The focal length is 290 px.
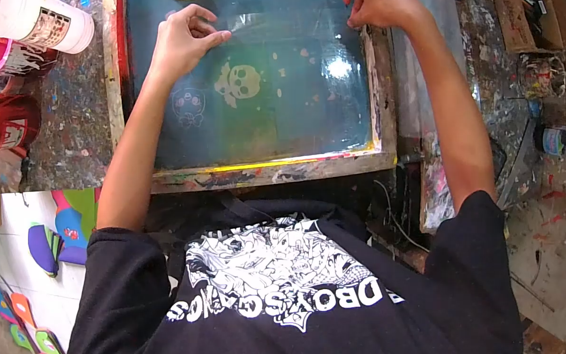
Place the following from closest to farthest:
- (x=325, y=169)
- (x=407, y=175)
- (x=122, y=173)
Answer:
(x=122, y=173) < (x=325, y=169) < (x=407, y=175)

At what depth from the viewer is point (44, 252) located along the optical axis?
1.061 m

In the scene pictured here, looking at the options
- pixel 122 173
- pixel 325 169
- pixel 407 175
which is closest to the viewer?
pixel 122 173

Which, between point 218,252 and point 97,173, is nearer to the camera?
point 218,252

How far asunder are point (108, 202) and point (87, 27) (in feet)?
1.020

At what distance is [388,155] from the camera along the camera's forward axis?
447mm

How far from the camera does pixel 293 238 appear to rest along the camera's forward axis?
36.0cm

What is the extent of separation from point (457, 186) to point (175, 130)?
43.4 cm

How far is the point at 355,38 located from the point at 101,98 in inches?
17.76

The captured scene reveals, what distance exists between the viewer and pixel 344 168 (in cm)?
44.9

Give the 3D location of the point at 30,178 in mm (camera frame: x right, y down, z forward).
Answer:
(-527, 18, 444)

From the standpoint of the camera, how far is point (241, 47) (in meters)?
0.423

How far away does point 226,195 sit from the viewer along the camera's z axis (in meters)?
0.464

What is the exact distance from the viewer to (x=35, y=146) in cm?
43.0

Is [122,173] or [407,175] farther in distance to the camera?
[407,175]

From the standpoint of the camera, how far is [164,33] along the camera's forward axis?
13.47 inches

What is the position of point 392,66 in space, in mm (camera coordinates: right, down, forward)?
(179, -170, 416)

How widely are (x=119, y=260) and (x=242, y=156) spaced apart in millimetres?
253

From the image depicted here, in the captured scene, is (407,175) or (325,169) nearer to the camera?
(325,169)

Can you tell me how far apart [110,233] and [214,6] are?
14.96 inches

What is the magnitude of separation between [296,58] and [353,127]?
0.146 m

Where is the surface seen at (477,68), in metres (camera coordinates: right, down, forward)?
(0.388, -0.196, 0.448)

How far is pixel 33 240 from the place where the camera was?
1.042 metres
